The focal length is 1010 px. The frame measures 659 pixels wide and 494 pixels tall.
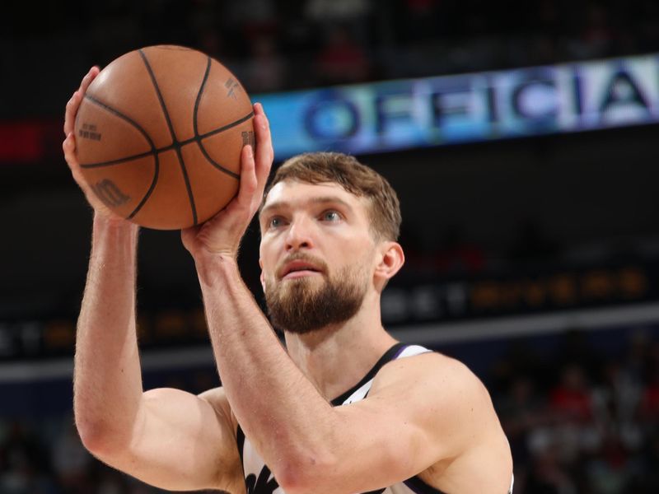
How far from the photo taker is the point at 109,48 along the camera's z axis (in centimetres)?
1102

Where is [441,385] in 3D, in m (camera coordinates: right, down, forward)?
(0.32, 0.40, 2.91)

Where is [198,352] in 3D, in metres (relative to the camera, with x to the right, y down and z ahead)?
(-1.41, 1.14, 10.90)

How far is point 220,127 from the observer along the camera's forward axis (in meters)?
2.71

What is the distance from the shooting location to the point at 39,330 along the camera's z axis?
10.6 metres

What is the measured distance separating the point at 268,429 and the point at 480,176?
11438 mm

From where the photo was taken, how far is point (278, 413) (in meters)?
2.51

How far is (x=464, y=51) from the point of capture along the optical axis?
35.6 ft

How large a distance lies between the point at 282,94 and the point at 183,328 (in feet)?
8.86

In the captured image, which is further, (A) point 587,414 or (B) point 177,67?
(A) point 587,414

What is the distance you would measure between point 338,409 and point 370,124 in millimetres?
8355

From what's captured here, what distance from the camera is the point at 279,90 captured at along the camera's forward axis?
35.2 ft

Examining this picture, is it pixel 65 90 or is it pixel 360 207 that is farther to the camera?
pixel 65 90

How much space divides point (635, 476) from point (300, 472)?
22.2 ft

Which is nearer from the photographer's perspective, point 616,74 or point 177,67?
point 177,67

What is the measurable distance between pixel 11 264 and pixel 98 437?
11347 millimetres

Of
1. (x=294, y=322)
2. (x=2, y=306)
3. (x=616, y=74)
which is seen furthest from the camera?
(x=2, y=306)

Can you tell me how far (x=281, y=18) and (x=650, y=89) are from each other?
14.2ft

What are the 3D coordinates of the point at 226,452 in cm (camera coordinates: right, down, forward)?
(-35, 70, 342)

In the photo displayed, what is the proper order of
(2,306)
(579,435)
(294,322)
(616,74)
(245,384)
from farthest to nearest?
(2,306) → (616,74) → (579,435) → (294,322) → (245,384)

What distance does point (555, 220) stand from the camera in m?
13.3

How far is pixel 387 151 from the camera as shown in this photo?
1089 cm

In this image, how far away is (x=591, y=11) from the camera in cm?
1134
